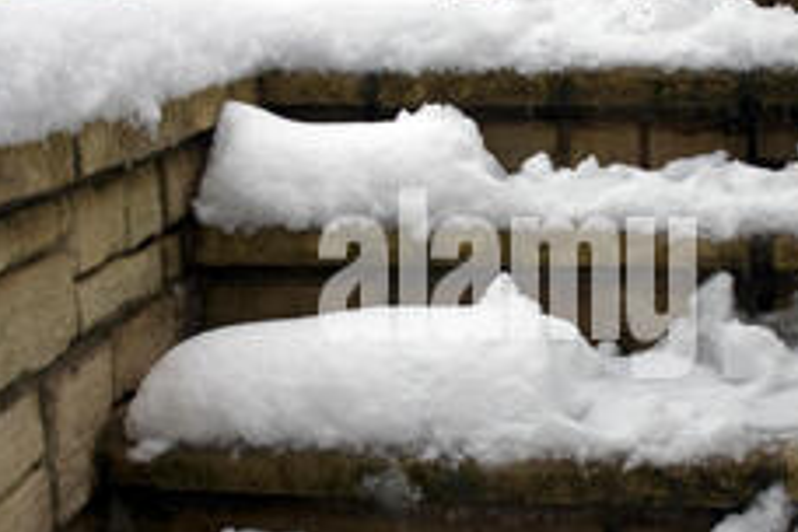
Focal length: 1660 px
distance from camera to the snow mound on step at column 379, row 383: 2.3 m.
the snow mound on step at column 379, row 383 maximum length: 0.6 m.
